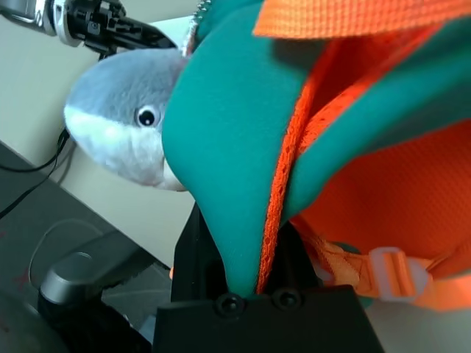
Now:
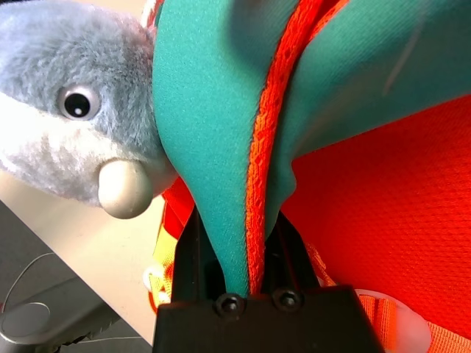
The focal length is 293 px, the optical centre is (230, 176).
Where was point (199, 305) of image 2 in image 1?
on the gripper
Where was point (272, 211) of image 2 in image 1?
on the gripper
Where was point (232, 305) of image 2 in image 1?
on the gripper
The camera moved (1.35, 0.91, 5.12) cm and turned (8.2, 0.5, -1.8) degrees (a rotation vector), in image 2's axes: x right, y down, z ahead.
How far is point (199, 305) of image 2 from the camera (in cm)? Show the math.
Match in image 1: it moves with the camera, so can't triangulate
Depth: about 7.1 cm
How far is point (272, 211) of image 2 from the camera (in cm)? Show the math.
Match in image 1: it moves with the camera, so can't triangulate
Depth: about 8.2 cm
